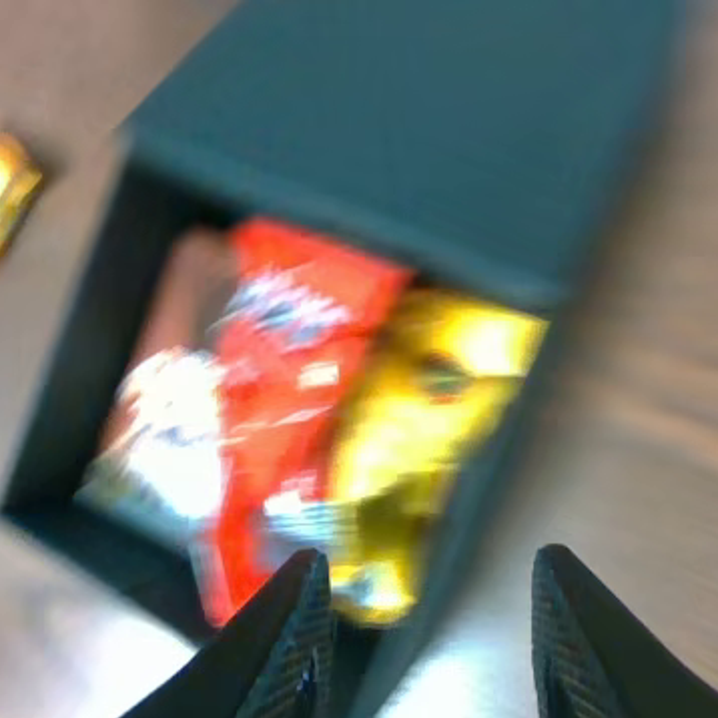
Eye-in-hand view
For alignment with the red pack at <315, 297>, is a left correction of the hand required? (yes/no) yes
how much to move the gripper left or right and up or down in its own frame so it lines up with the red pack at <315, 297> 1.8 in to the left, 0.8 in down.
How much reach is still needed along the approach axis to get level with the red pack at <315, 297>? Approx. 7.5 in.
